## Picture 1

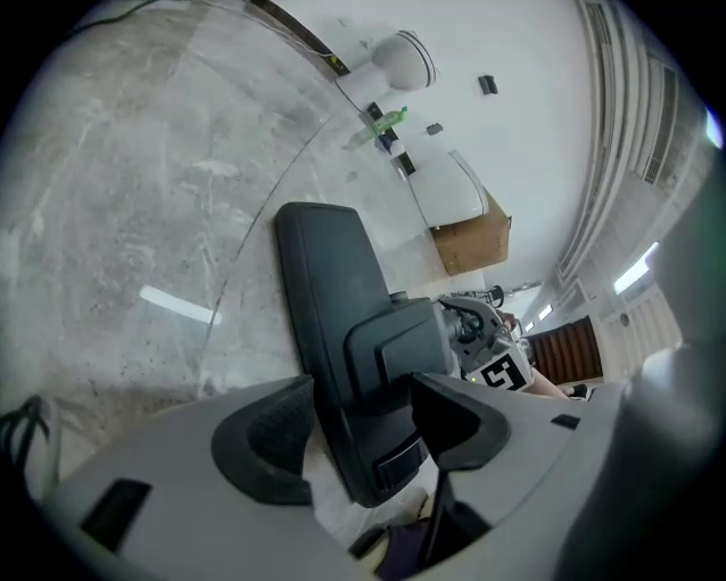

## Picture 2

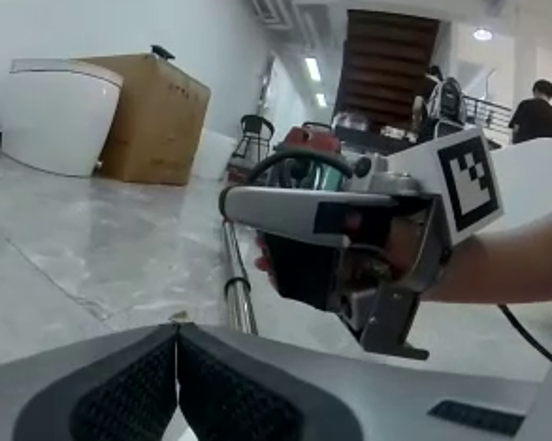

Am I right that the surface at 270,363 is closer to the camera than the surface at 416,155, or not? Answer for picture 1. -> Yes
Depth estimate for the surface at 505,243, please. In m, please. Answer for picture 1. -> 1.27 m
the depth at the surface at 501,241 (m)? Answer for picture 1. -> 1.25 m
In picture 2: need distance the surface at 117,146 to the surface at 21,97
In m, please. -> 0.53 m
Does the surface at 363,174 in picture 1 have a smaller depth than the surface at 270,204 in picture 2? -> No
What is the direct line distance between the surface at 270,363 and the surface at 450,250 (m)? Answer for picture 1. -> 1.64 m
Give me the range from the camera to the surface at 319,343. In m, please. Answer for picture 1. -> 0.10 m
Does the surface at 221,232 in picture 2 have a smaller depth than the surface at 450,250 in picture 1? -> Yes
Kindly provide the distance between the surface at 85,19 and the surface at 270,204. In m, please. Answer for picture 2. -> 2.17 m
